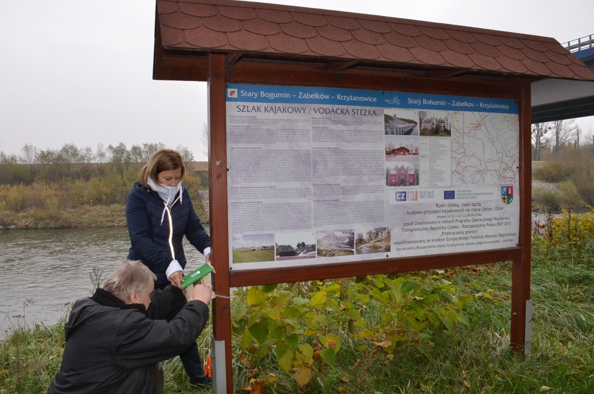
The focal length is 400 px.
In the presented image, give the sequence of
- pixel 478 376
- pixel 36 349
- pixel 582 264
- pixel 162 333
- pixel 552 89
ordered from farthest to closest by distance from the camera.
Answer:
pixel 552 89
pixel 582 264
pixel 36 349
pixel 478 376
pixel 162 333

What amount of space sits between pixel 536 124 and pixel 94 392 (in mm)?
43484

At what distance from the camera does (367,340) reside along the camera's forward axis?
3.48m

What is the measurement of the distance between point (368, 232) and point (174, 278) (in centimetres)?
129

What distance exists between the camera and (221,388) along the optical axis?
245 cm

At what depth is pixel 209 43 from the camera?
217 cm

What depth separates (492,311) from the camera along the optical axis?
4.20m

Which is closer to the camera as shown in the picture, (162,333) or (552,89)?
(162,333)

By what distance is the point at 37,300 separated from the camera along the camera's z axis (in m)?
7.62

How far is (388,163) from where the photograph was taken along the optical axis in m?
2.77

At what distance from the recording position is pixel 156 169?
2665mm

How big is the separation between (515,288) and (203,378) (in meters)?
2.59

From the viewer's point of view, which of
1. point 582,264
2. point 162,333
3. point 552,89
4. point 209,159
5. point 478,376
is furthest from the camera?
point 552,89

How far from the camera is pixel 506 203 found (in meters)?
3.19

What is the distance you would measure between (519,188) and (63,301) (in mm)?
7632

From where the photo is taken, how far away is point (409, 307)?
2966mm

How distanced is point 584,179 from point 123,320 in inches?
1123

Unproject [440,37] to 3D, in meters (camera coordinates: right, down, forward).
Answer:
(1.02, -1.13, 2.85)

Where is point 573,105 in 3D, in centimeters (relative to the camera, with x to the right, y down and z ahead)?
(1173, -387, 1709)

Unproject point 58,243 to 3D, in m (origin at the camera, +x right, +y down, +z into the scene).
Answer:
(-7.67, 1.51, 12.82)

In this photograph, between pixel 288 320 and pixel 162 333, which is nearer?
pixel 162 333

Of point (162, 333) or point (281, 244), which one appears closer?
point (162, 333)

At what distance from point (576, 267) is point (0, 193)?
72.8 feet
